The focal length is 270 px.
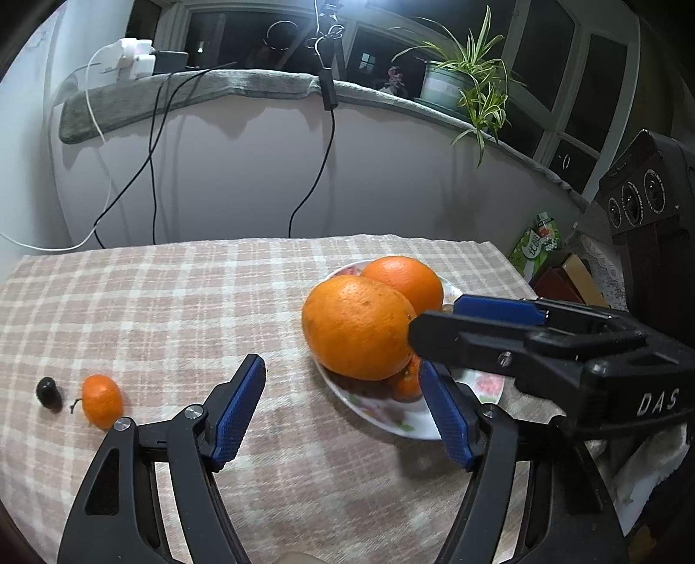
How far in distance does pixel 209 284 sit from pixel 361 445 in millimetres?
195

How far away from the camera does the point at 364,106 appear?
0.354 meters

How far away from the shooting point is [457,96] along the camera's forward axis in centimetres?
40.0

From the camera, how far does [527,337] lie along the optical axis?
68mm

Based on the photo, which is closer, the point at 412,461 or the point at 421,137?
the point at 412,461

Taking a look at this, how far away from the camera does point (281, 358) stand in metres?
0.201

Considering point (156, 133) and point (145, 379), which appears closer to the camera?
point (145, 379)

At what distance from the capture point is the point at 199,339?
0.191 m

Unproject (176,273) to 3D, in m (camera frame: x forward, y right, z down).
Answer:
(0.233, -0.168, -0.016)

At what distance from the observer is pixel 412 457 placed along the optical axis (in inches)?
6.23

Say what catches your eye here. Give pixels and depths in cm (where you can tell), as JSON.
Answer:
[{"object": "spider plant", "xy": [471, 83]}, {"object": "table", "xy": [173, 304], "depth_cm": 20.7}, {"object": "loose mandarin", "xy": [102, 401]}, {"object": "dark small fruit", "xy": [47, 391]}]

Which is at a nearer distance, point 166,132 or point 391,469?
point 391,469

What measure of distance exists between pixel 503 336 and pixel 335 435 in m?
0.135

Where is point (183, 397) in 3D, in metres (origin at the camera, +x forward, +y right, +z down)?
(0.154, -0.112, 0.077)

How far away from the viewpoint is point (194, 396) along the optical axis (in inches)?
6.21

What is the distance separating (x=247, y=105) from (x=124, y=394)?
0.384 metres

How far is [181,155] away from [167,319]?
282 millimetres

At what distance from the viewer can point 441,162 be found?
0.469 meters
